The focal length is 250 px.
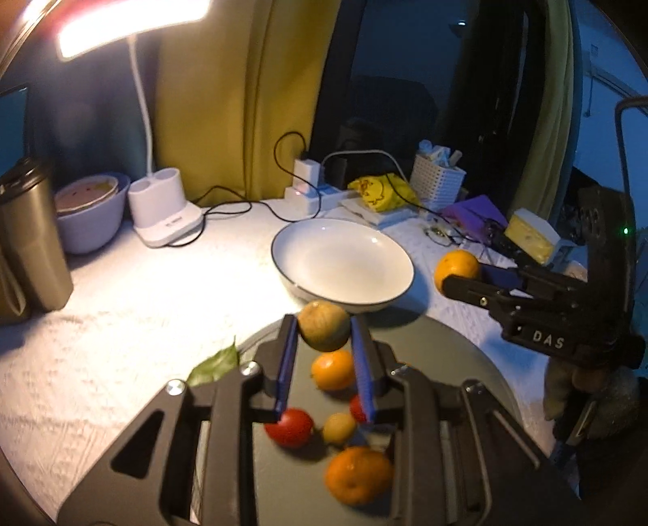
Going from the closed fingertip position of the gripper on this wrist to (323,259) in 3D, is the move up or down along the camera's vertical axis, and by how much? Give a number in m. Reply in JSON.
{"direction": "up", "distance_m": 0.037}

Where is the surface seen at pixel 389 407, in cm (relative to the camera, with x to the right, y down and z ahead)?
(2.0, 4.3, 6.2)

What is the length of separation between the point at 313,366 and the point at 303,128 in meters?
0.36

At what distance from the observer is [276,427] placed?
13.3 cm

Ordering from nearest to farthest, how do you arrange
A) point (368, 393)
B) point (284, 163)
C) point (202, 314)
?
point (368, 393)
point (202, 314)
point (284, 163)

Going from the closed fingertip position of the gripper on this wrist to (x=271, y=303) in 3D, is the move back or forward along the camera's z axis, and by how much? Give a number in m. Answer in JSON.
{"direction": "forward", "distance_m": 0.123}

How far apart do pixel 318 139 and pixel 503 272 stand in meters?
0.43

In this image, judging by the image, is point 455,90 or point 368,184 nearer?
point 368,184

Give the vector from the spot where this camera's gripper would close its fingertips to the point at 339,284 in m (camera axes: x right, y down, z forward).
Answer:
(0.021, -0.008, 0.157)

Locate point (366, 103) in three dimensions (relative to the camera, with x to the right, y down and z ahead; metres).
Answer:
(0.108, -0.381, 0.507)

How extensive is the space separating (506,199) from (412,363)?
964 mm

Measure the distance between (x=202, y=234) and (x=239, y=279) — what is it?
0.375ft

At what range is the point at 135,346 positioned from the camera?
6.70 inches

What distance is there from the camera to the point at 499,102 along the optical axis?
2.177 ft

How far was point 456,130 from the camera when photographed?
2.577 feet

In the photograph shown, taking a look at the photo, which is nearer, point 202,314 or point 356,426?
point 356,426

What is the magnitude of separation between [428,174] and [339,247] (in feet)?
1.00

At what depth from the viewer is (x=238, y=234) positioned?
1.128 feet

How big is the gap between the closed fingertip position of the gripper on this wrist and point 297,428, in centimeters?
7.5

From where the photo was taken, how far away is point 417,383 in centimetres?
6.6

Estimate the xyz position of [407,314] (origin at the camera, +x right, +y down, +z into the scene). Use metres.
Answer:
(0.098, 0.060, 0.269)

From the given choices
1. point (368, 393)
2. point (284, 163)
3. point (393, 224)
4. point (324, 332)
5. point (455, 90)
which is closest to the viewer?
point (368, 393)

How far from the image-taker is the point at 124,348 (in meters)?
0.16

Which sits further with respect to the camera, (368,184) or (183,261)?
(368,184)

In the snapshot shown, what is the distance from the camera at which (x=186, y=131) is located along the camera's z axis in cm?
29.2

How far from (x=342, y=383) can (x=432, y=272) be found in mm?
240

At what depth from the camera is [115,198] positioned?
22.7cm
